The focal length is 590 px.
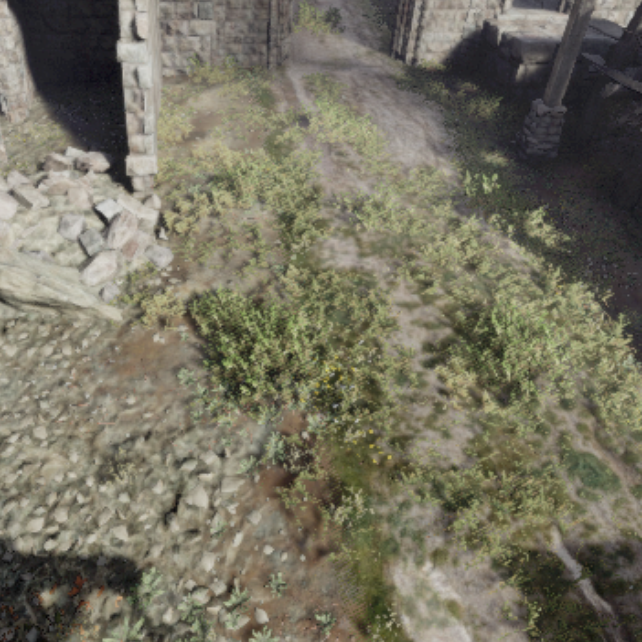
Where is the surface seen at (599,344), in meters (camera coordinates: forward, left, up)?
(9.66, -4.21, -0.27)

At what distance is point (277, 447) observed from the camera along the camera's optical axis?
7.85 m

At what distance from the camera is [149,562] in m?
6.79

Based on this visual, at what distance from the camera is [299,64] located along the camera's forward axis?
15155 mm

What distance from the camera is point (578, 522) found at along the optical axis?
7.58 meters

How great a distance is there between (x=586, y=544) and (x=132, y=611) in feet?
16.6

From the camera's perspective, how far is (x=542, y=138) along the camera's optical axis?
12.8m

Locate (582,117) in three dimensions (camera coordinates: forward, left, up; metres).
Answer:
(13.40, -5.91, 4.69)

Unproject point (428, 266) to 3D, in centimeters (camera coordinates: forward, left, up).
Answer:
(1039, -184, 102)

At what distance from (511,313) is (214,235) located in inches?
201

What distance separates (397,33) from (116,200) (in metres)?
9.70

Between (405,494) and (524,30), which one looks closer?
(405,494)

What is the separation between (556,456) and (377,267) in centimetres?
382

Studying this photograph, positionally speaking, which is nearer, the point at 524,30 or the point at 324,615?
the point at 324,615

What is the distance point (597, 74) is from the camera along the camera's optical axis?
12.6 m

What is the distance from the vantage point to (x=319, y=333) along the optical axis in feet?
30.1

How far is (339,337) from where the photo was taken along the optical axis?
913 cm

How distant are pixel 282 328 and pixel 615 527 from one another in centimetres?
466

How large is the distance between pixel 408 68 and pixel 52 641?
14.9 metres

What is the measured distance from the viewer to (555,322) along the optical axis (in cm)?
889

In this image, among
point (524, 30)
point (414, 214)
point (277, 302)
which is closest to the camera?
point (277, 302)

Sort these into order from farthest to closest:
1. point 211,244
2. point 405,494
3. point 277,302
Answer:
point 211,244 → point 277,302 → point 405,494

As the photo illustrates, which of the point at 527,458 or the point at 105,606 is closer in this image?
the point at 105,606
